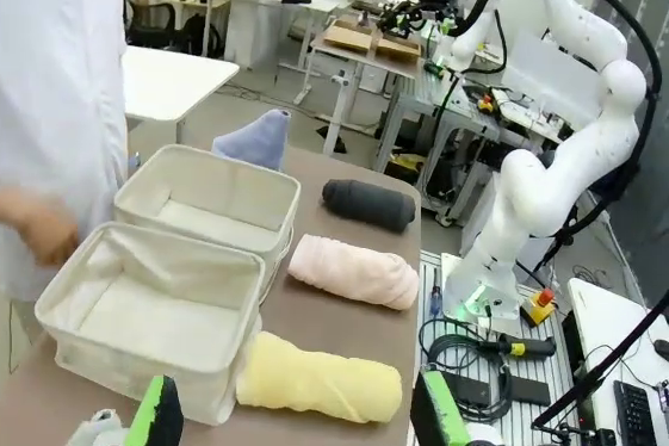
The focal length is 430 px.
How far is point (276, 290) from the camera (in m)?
0.770
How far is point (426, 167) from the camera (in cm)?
240.0
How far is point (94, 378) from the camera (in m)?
0.572
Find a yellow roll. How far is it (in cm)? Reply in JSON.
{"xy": [318, 378], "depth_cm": 57.2}
